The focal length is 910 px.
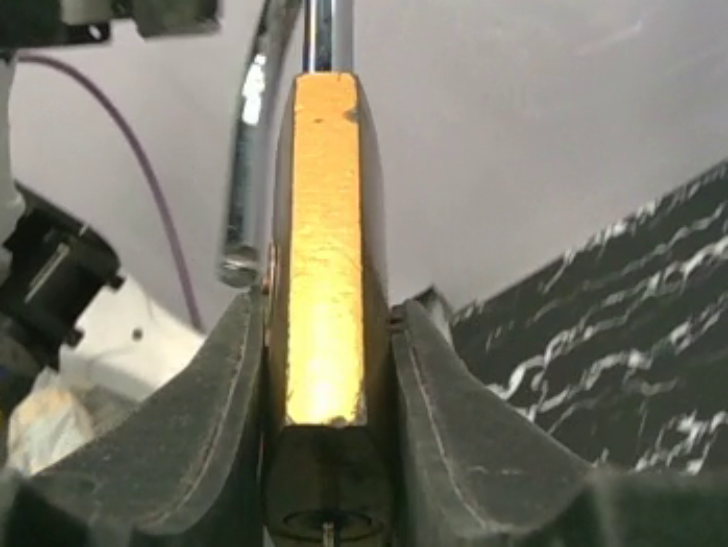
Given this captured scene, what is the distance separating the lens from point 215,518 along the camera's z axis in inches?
3.19

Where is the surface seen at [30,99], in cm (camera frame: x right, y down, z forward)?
(-29.1, -15.2, 77.2)

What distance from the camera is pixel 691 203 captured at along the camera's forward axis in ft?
2.60

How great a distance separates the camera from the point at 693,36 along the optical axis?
78.1 cm

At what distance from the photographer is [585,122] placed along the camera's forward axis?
82.1cm

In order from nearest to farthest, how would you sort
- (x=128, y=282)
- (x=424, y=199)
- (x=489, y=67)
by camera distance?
(x=128, y=282) → (x=489, y=67) → (x=424, y=199)

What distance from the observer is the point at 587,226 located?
0.85m

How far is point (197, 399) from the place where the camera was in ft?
0.33

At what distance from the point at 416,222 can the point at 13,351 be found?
42.0 cm

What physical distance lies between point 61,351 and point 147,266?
325 millimetres

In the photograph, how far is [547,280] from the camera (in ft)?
2.74

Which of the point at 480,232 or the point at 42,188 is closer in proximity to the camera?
the point at 42,188

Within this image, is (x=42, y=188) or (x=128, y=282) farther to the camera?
(x=42, y=188)

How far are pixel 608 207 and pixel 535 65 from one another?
0.15m

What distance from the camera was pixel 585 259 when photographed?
2.705 ft

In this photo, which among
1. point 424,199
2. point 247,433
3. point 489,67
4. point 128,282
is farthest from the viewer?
point 424,199

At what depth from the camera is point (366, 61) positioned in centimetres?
77.5

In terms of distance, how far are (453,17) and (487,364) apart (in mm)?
301

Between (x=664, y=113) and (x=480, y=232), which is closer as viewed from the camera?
(x=664, y=113)

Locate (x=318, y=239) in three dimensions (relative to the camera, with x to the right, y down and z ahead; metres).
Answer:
(-0.005, -0.004, 0.107)

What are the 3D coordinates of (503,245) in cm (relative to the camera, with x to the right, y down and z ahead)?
(13.4, -2.8, 87.4)

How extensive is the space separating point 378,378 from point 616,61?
74.9 centimetres
